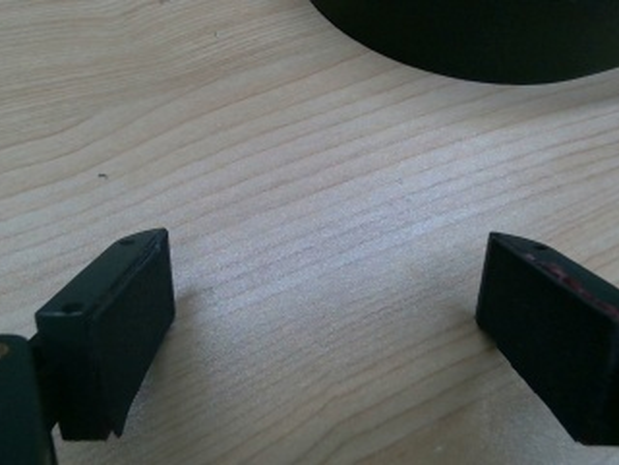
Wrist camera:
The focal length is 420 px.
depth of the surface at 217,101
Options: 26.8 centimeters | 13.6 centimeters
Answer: 13.6 centimeters
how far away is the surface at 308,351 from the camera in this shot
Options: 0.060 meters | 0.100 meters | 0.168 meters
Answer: 0.100 meters
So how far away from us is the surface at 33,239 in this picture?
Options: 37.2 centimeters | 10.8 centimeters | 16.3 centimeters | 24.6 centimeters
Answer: 10.8 centimeters
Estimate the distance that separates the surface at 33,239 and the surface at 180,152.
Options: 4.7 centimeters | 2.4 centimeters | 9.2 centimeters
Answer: 4.7 centimeters
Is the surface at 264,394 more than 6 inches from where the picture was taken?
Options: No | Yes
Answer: No
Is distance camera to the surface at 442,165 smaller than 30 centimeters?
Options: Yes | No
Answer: Yes
